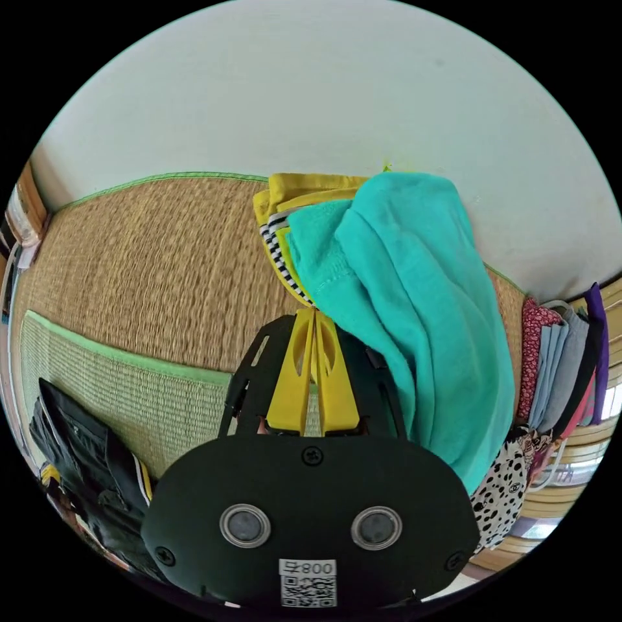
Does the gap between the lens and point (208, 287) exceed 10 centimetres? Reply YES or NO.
YES
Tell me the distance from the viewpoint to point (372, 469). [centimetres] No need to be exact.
Approximately 4 centimetres.
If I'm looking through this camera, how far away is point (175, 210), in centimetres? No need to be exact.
Depth: 16 centimetres.
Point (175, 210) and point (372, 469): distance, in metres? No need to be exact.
It comes to 0.29 metres.
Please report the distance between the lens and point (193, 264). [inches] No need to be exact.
Roughly 6 inches from the viewpoint.
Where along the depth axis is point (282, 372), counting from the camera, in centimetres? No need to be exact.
Depth: 8 centimetres.
